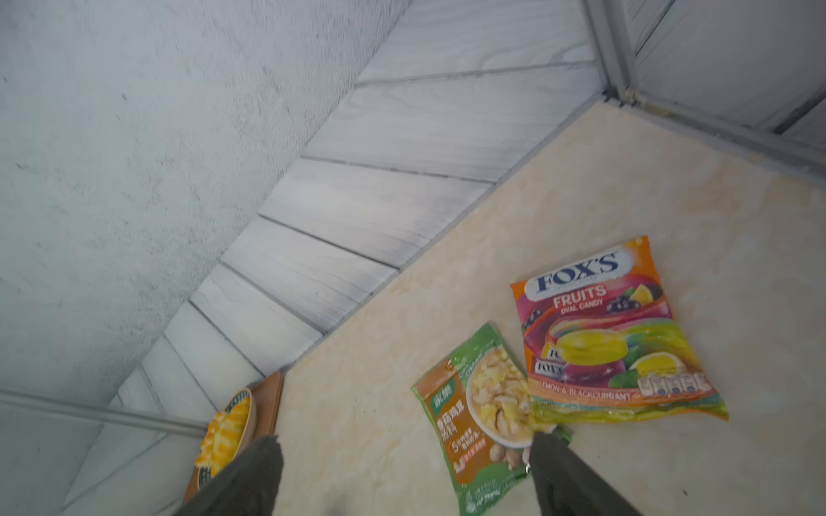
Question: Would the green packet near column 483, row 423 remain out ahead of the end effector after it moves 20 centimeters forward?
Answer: No.

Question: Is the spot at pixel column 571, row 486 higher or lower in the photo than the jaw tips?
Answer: Lower.

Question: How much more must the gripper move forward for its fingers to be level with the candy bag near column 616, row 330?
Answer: 13 centimeters.

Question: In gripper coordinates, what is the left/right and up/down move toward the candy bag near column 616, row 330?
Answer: Right by 17 centimeters, down by 6 centimeters.

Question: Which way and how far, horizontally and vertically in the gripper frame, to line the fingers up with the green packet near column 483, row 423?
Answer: Right by 8 centimeters, down by 17 centimeters.

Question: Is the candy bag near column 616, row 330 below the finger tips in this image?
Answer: No.

